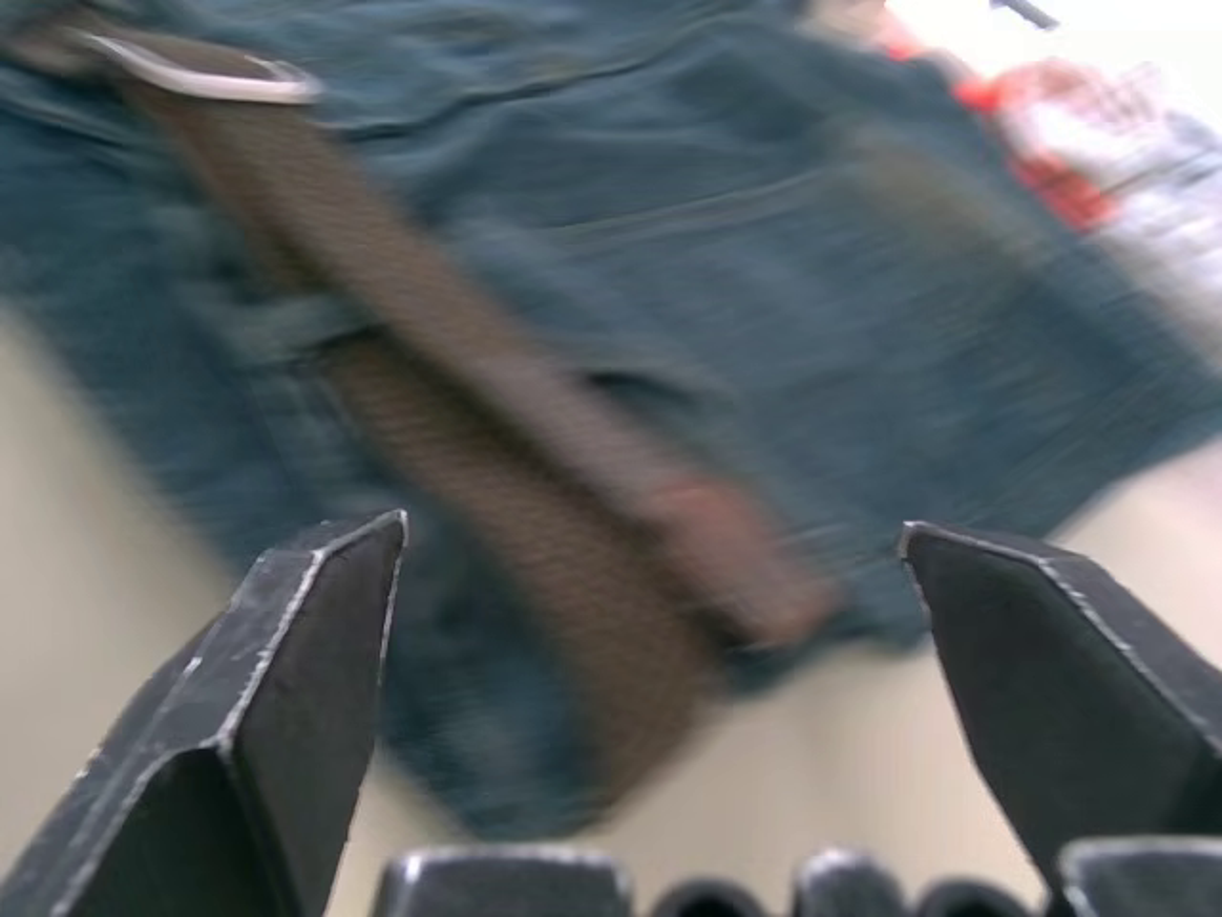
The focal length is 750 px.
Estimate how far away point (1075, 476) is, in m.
0.235
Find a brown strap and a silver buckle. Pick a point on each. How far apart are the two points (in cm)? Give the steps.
Brown strap: at (316, 224), depth ~ 16.0 cm
Silver buckle: at (287, 85), depth ~ 18.3 cm
Gap across the image ~ 4.5 cm
Depth gap = 18.3 - 16.0 = 2.3 cm
Total distance = sqrt(gap across the image**2 + depth gap**2) = sqrt(4.5**2 + 2.3**2) = 5.1 cm
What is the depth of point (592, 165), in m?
0.252
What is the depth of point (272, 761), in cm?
6.1
